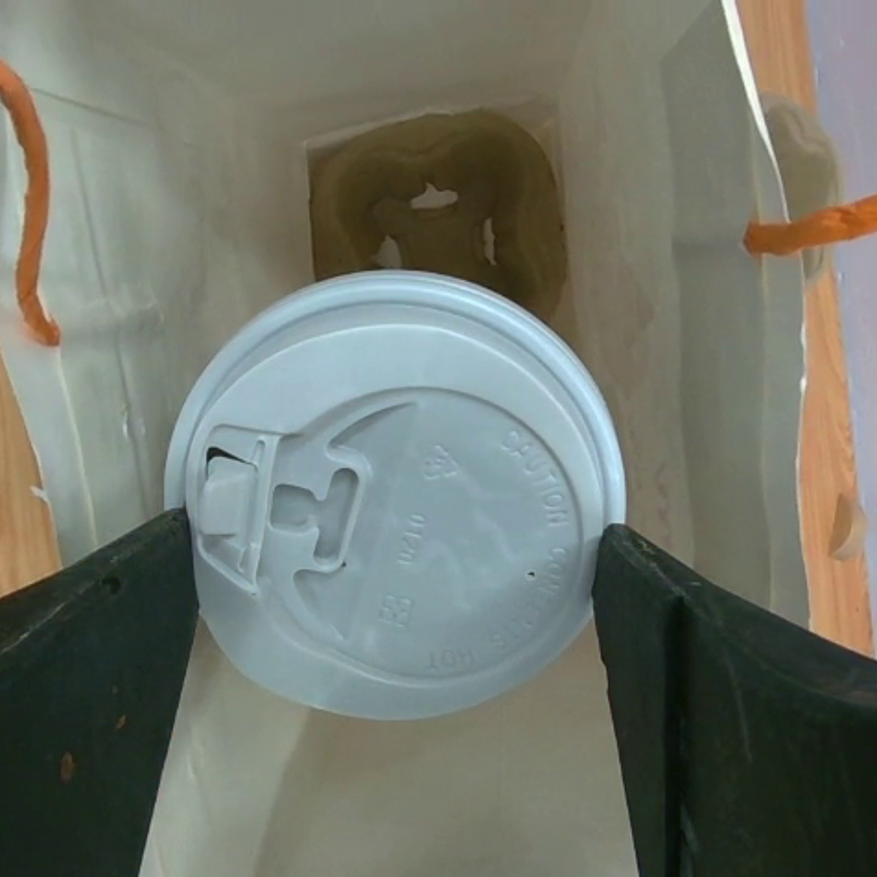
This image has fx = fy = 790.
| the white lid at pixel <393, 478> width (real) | 0.08 m |
